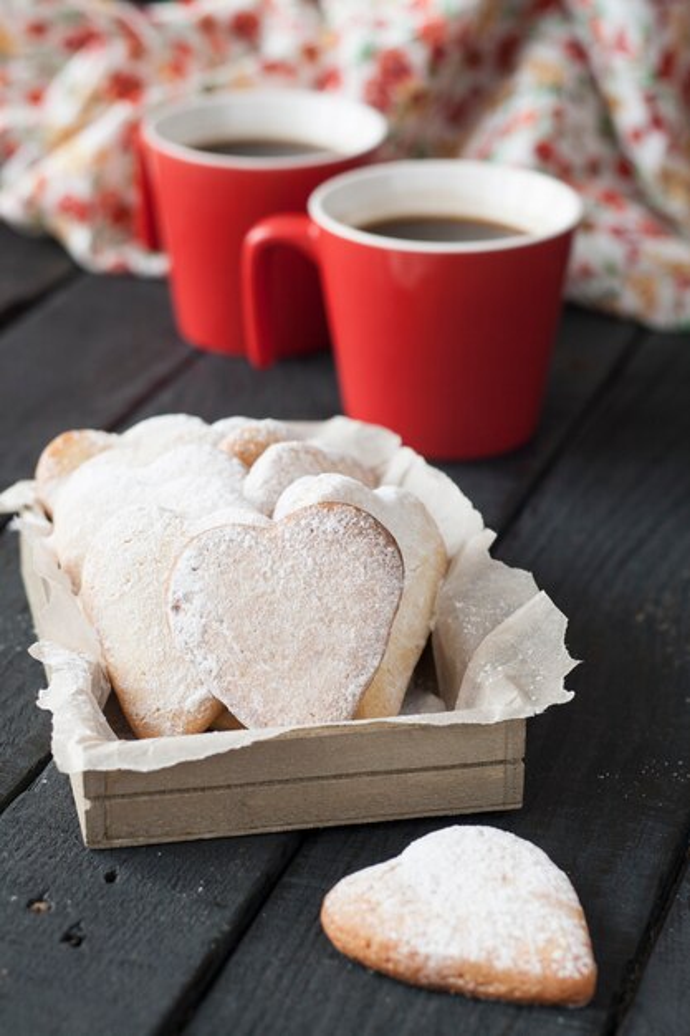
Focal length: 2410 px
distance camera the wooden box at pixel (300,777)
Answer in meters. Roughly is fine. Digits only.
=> 0.64
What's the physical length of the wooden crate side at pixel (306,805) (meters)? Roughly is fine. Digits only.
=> 0.12
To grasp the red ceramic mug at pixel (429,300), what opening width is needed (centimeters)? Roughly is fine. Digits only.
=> 10
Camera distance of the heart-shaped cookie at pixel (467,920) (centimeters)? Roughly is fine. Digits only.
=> 60
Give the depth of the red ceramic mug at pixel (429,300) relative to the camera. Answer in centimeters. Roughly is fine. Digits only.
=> 84
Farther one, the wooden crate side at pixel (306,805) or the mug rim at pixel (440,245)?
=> mug rim
